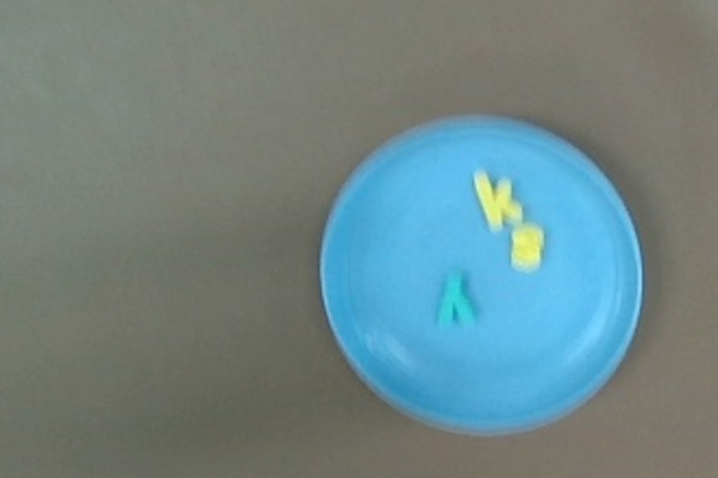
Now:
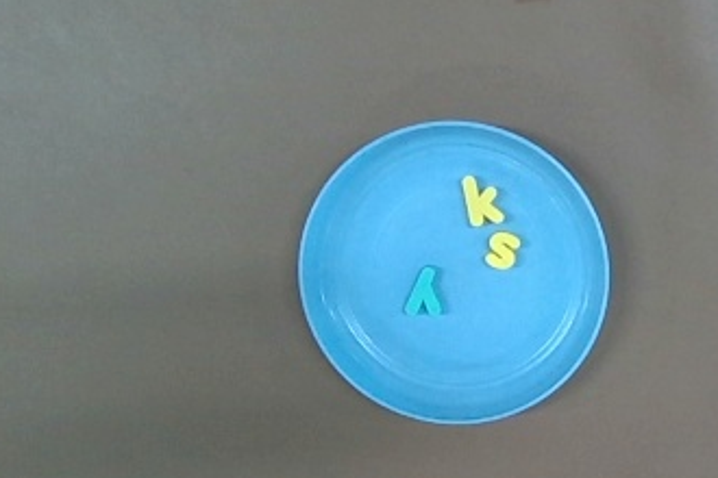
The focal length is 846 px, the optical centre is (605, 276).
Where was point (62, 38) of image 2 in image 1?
[40, 93]
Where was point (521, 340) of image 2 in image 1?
[558, 333]
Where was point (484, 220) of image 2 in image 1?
[502, 217]
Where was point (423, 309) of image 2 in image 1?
[454, 317]
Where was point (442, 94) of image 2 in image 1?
[438, 91]
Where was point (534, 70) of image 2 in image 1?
[529, 51]
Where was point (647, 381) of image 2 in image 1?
[694, 356]
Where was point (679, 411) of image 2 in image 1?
out of view
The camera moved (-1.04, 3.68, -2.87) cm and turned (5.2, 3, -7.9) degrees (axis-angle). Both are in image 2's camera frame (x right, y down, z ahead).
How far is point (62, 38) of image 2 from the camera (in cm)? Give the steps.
Match in image 1: (40, 93)
Lens distortion: too large to triangulate
Depth by eye: about 52.3 cm
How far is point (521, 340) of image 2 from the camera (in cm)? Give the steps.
Match in image 1: (558, 333)
Lens distortion: small
With the camera's turn undone = (558, 333) rotated by (-5.2, -3, 7.9) degrees = (500, 401)
Disparity in y = 401 - 340 = 61 px
Pixels from centre = 401 - 276 = 125 px
Depth = (focal length * move down - pixels from centre * move ahead) / disparity = (846 * 3.68 - 125 * (-2.87)) / 61 = (3113.28 - (-358.75)) / 61 = 3472.03 / 61 = 56.9 cm
